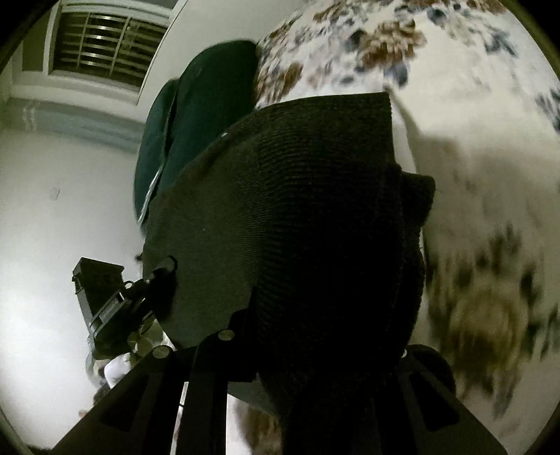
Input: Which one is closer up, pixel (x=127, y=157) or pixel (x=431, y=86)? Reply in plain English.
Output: Pixel (x=431, y=86) is closer to the camera.
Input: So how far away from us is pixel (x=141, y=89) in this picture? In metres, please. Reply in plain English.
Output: 0.99m, roughly.
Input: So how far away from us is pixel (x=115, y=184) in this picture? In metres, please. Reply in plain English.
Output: That's 1.55m.
